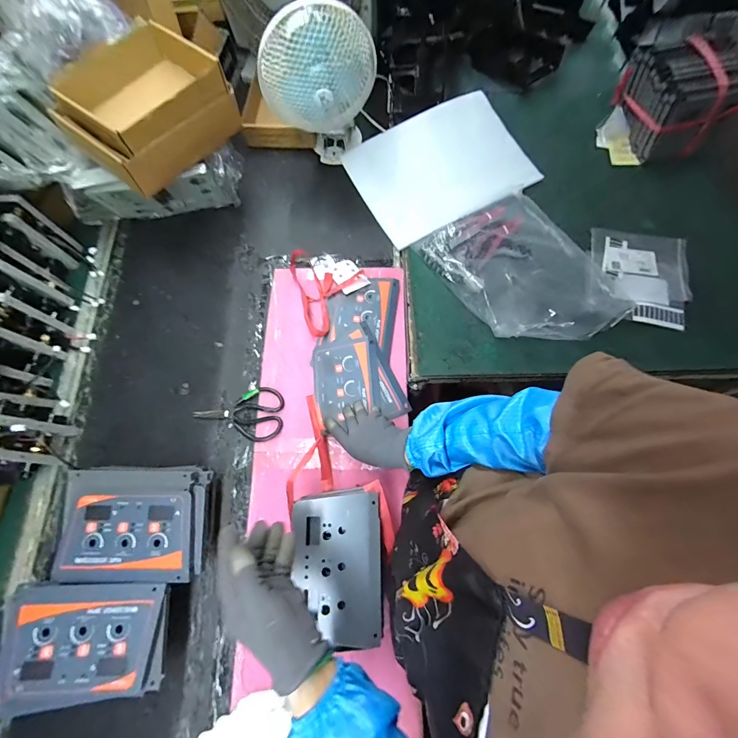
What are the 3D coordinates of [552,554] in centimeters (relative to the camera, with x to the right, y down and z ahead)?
(12.6, 12.8, 23.7)

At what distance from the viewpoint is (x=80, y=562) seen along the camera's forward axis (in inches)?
20.05

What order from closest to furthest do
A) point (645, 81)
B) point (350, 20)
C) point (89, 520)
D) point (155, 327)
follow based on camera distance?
point (89, 520)
point (350, 20)
point (155, 327)
point (645, 81)

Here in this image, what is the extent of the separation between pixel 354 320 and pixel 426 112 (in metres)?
0.57

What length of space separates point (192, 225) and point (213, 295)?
0.675 feet

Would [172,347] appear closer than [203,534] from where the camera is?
No

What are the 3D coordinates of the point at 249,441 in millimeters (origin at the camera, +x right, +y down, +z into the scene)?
(-225, 137, 650)

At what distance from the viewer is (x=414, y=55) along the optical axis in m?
0.87

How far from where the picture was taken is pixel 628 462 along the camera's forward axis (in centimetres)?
23.6

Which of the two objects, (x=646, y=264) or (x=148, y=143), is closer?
(x=148, y=143)

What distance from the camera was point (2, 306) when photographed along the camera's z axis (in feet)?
2.02

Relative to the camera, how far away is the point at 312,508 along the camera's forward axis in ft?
1.70

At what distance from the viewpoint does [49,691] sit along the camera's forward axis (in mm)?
462

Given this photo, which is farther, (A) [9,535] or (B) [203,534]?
(A) [9,535]

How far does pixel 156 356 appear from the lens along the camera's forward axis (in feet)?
2.33

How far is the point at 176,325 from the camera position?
2.380 ft

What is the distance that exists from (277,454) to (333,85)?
70.3 centimetres

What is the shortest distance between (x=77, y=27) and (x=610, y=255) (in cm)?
108.2

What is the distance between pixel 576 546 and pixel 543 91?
120.6 centimetres

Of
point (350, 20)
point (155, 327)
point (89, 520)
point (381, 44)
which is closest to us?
point (89, 520)

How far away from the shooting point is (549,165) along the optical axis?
34.87 inches

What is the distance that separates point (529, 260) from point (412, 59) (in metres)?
0.62

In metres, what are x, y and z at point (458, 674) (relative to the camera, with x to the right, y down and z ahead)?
(0.069, 0.237, 0.267)
